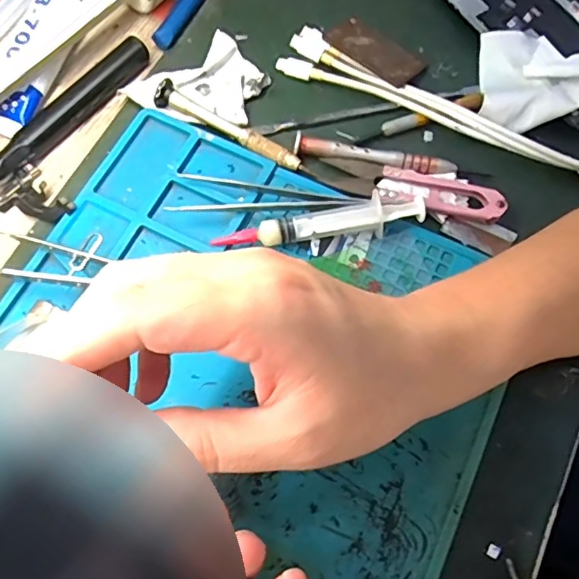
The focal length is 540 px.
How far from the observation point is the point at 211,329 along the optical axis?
0.16 meters

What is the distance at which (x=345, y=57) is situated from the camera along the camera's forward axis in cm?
34.6

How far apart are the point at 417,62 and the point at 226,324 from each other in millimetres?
265

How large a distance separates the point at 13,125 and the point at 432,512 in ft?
1.02

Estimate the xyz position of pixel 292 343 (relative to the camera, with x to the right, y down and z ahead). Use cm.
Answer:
(0.1, 1.7, 16.5)

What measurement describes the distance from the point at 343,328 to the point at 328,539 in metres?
0.12

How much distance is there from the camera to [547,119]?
33.2cm

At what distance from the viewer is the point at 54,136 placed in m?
0.32

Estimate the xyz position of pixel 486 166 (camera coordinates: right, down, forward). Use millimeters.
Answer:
(114, -71, 323)

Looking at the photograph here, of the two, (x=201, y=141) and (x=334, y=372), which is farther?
(x=201, y=141)

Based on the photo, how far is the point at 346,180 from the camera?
313 mm

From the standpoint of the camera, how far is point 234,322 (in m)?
0.16

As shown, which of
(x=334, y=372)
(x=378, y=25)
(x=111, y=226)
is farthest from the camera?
(x=378, y=25)

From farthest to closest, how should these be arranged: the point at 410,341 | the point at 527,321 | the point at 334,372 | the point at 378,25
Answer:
the point at 378,25 > the point at 527,321 > the point at 410,341 > the point at 334,372

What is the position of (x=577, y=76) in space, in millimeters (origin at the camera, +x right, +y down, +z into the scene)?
(167, -123, 328)

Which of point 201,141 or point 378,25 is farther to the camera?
point 378,25

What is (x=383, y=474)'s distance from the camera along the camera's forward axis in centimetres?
25.4

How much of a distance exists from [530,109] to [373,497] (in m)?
0.24

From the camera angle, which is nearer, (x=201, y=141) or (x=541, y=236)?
(x=541, y=236)

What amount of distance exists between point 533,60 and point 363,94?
0.345 feet

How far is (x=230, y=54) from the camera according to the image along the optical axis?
0.35 meters

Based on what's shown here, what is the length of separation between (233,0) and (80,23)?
0.10 metres

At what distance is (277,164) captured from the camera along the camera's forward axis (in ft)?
1.04
